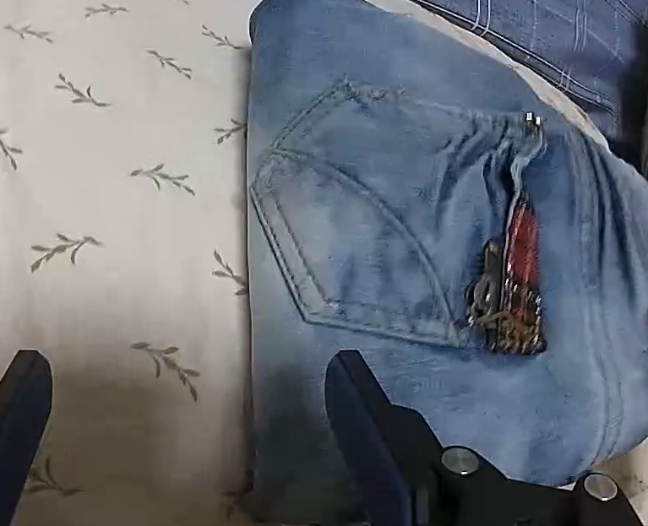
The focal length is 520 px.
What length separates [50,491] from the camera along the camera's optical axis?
0.124 metres

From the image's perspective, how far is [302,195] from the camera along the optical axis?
184 millimetres

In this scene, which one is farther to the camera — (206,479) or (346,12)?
(346,12)

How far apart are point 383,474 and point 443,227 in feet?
0.378

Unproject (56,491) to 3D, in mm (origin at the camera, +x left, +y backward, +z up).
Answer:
(73, -125, -69)

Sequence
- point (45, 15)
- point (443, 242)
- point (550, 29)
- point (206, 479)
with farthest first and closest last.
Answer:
point (550, 29) > point (45, 15) > point (443, 242) > point (206, 479)

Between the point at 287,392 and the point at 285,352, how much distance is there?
0.51 inches

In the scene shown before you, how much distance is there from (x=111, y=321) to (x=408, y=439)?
0.357ft

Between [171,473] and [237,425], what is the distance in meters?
0.029

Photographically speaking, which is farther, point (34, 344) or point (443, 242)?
point (443, 242)

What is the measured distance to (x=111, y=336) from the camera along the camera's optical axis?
156 millimetres

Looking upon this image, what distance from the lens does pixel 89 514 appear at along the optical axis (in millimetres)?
129

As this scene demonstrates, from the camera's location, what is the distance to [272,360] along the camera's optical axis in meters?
0.164

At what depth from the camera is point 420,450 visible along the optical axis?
8.9cm

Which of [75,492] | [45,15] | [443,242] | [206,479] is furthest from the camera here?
[45,15]

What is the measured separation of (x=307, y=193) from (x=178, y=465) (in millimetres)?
102

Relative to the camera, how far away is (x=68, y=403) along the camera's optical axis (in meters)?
0.139

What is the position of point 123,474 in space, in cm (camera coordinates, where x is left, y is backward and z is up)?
(5.7, -13.9, -6.6)

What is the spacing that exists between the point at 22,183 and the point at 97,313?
0.187ft

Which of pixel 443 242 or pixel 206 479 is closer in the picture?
pixel 206 479

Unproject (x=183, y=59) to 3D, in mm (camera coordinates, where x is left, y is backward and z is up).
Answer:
(69, -245, 105)

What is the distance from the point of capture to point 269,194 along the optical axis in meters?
0.186

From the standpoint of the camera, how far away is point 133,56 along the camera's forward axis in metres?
0.226
